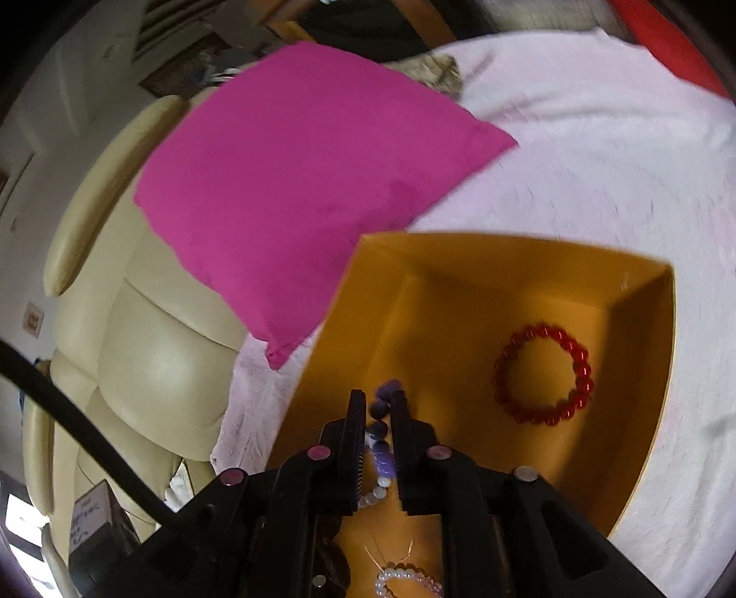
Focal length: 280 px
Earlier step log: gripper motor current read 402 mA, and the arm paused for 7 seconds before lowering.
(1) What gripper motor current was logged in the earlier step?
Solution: 402 mA
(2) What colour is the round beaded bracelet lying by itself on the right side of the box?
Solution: The bracelet is red.
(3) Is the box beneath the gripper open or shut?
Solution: The box is open at the top.
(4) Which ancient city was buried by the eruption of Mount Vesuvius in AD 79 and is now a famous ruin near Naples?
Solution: Pompeii
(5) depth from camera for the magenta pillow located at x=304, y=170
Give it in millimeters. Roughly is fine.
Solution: Approximately 234 mm.
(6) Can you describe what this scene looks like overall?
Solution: A dark two-fingered gripper is holding a beaded item over an open box, with other beaded jewellery lying inside. The box sits on a pale cloth next to a bright cushion. A cream padded seat is visible to the left.
